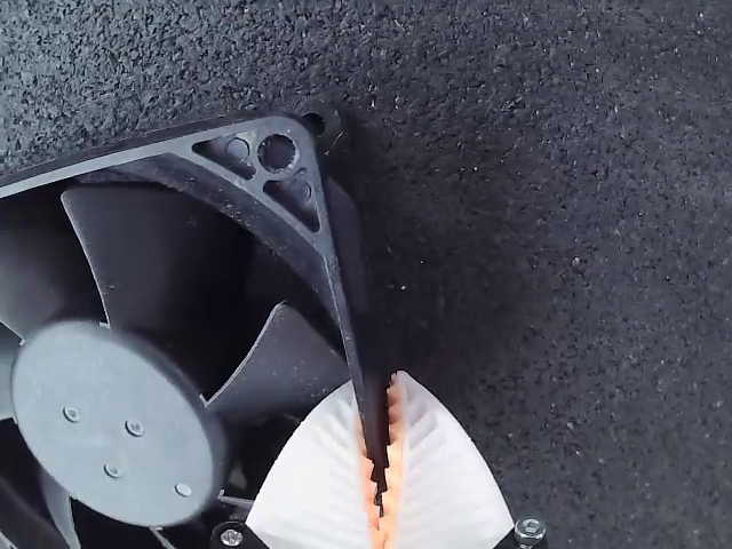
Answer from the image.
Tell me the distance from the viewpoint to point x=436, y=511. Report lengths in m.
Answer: 0.114 meters
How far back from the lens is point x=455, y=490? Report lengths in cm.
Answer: 11.6 centimeters
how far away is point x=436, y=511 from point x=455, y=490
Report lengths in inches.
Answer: 0.2 inches
